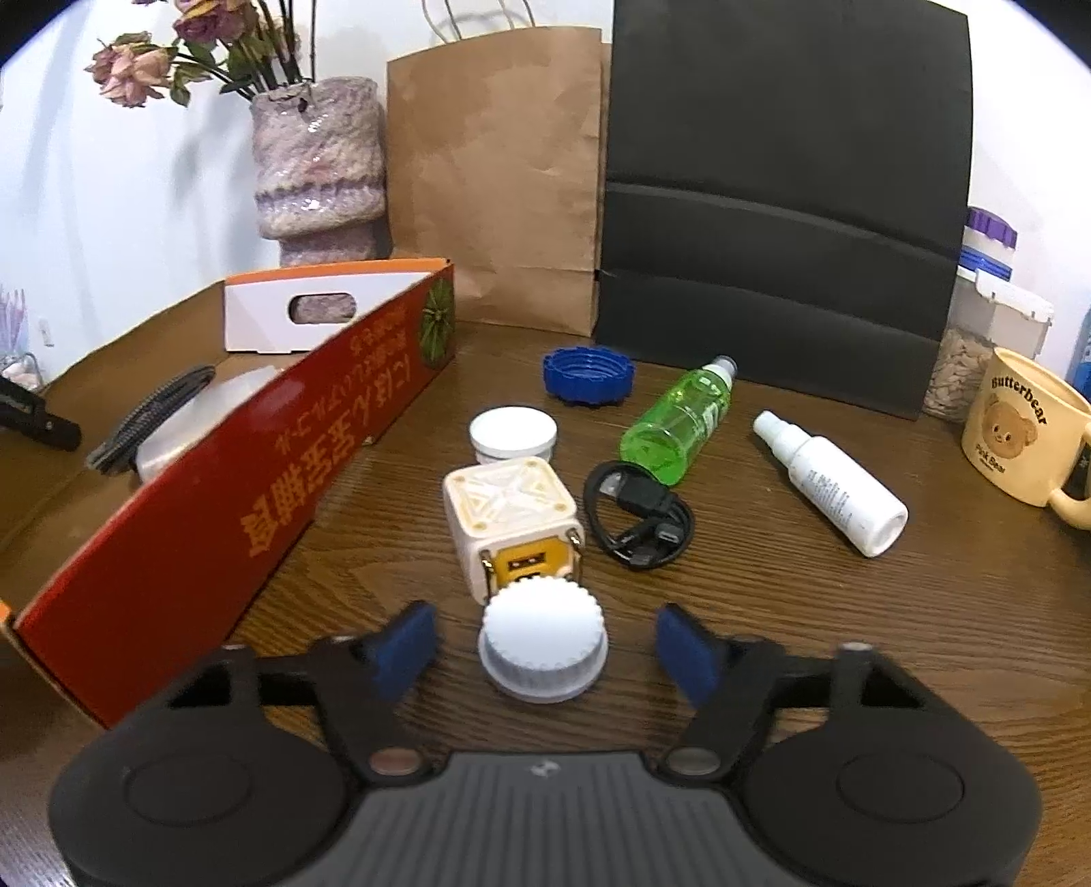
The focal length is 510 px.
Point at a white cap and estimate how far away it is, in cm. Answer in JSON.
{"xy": [543, 642], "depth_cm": 12.5}
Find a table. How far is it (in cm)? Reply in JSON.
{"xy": [819, 615], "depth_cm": 16.9}
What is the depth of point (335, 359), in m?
0.199
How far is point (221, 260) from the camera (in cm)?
55.3
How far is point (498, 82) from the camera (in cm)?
30.5
